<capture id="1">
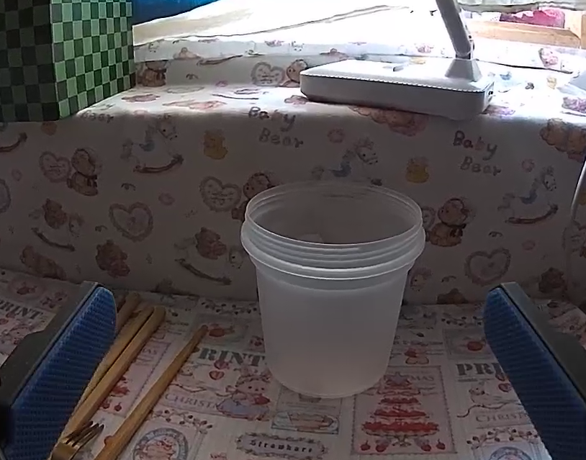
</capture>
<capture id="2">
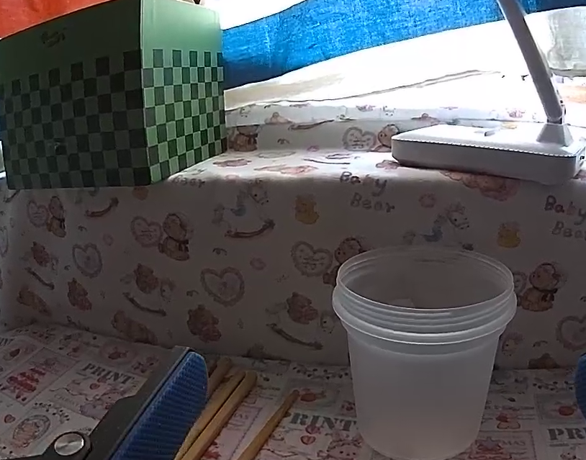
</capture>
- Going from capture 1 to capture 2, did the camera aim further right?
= no
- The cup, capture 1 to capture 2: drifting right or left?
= right
